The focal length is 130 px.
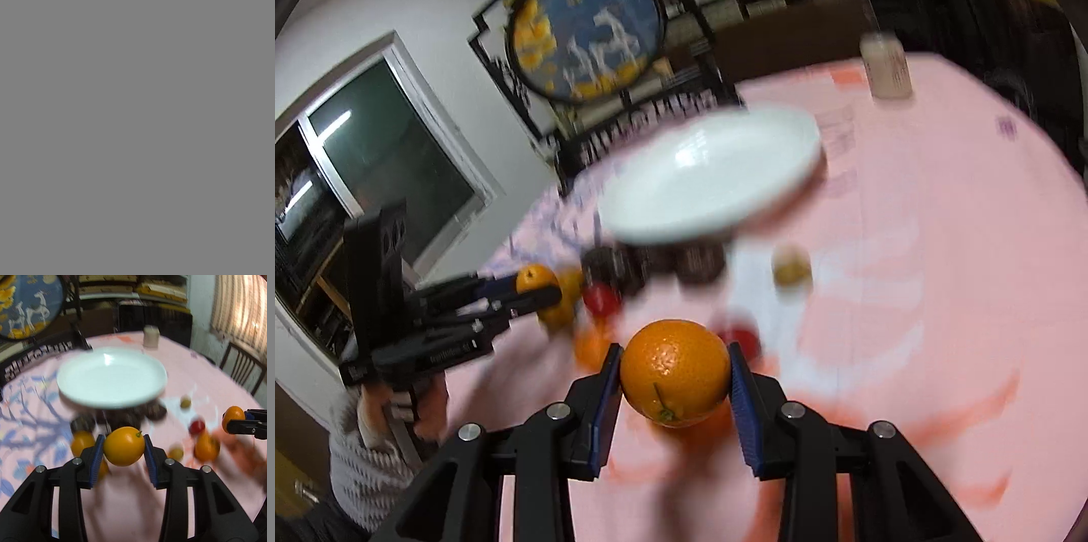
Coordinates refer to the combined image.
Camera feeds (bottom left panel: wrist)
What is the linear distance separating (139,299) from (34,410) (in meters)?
1.43

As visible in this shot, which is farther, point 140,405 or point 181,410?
point 181,410

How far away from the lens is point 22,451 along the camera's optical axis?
0.483 feet

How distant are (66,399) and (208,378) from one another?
40.8 centimetres

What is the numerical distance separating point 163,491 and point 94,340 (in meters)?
0.64

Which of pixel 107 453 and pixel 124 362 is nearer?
pixel 107 453

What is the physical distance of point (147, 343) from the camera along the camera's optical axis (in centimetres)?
46.4

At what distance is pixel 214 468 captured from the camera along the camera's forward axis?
0.16 meters

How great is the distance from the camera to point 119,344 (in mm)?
493

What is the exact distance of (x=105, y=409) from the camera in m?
0.20

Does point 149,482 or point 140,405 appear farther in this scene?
point 140,405

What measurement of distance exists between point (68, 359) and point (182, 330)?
1.43 meters

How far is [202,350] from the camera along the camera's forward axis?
135.8 cm

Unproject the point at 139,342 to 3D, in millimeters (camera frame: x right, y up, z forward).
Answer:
(32, 307, 530)

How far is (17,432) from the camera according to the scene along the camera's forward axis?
6.67 inches

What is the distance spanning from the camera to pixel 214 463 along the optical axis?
166 millimetres

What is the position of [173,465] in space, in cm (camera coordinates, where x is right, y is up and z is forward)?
(2.7, -3.7, 7.3)
